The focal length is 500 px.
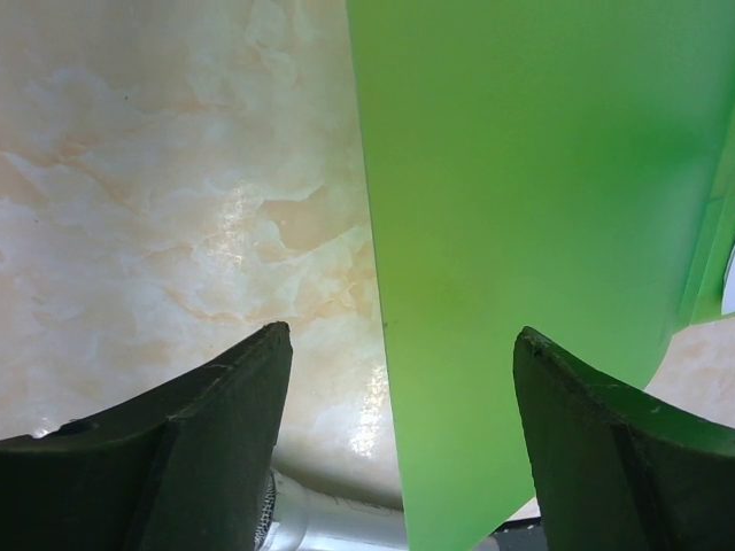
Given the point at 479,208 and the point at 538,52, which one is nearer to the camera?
the point at 538,52

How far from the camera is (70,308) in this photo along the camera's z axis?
0.218 m

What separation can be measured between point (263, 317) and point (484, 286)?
11.4cm

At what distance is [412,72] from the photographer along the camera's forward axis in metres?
0.197

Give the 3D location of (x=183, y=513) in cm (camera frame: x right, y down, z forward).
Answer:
(-2.9, 3.8, 8.1)

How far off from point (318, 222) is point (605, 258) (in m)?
0.162

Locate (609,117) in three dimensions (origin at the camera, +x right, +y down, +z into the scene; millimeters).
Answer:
(114, -74, 226)

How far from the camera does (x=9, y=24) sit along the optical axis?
6.53 inches

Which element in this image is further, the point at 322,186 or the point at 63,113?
the point at 322,186

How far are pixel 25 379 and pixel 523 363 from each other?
21.8cm

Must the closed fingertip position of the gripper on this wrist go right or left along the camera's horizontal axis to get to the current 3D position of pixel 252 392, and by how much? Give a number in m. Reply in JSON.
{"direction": "left", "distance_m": 0.035}

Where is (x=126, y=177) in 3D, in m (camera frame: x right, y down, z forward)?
(-0.093, -0.038, 0.197)

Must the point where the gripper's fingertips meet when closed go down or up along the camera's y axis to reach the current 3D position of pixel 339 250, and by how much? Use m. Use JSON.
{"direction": "up", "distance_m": 0.031}

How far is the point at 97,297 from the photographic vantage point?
0.715 ft

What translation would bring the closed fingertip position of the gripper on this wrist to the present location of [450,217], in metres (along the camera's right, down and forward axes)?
(0.031, -0.047, 0.087)

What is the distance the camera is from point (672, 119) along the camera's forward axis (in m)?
0.235

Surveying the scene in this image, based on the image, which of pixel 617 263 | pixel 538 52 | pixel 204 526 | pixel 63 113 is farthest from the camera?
pixel 617 263

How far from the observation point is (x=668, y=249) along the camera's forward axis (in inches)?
10.89

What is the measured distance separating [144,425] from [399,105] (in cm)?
16.3

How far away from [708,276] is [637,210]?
89 millimetres

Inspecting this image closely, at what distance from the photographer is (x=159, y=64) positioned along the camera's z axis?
18.0cm

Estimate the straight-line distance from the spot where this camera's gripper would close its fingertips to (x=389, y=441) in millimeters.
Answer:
179

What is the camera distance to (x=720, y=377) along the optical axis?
36.1 centimetres

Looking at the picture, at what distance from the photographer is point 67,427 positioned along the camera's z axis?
0.267 feet

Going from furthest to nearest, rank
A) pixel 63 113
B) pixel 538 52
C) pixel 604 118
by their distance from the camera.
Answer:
1. pixel 604 118
2. pixel 538 52
3. pixel 63 113

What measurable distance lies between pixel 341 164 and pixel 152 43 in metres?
0.081
